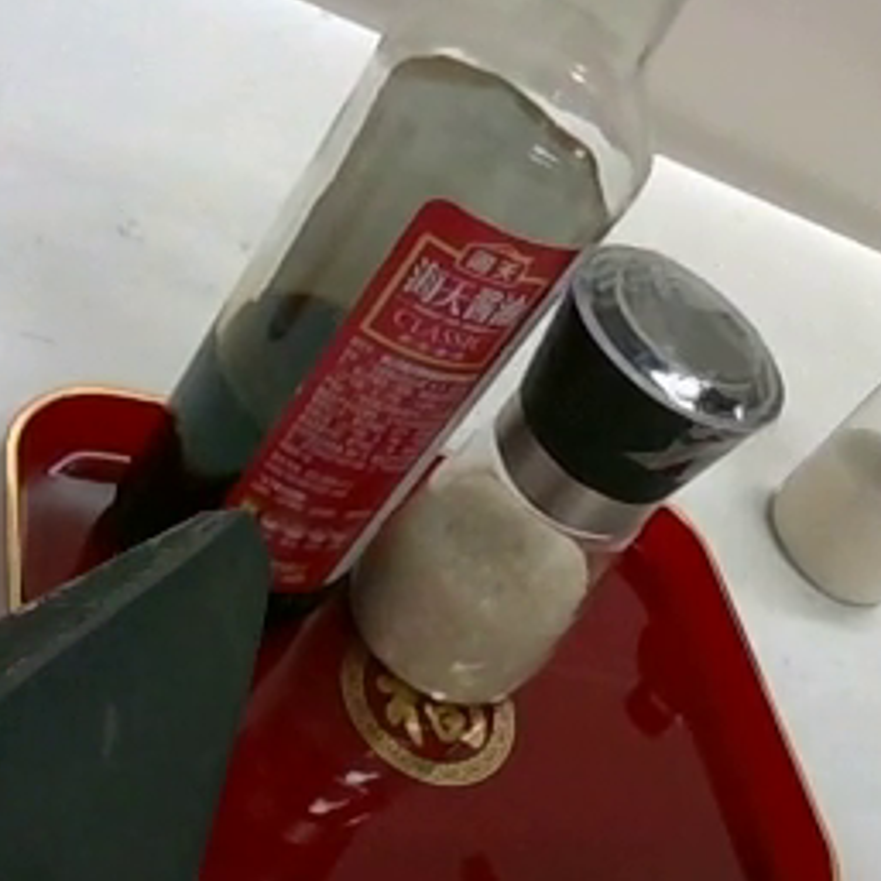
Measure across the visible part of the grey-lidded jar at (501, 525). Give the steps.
True size ≈ 13.7 cm
Endpoints: (378, 657), (719, 295)
Size in the image = √((719 - 378)² + (657 - 295)²) = 497 px
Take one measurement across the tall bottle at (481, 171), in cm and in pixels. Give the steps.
True size ≈ 5.9 cm
Endpoints: (355, 97), (594, 238)
Size in the image = √((594 - 355)² + (238 - 97)²) = 277 px
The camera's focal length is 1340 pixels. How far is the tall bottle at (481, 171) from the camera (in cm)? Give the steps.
Distance from the camera = focal length × true size / size in the image = 1340 × 5.9 / 277 = 28.5 cm
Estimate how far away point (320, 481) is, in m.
0.32
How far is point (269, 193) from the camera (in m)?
0.51
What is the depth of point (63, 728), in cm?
9.9
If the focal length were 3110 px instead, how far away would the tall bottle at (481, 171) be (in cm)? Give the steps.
Distance from the camera = focal length × true size / size in the image = 3110 × 5.9 / 277 = 66.2 cm
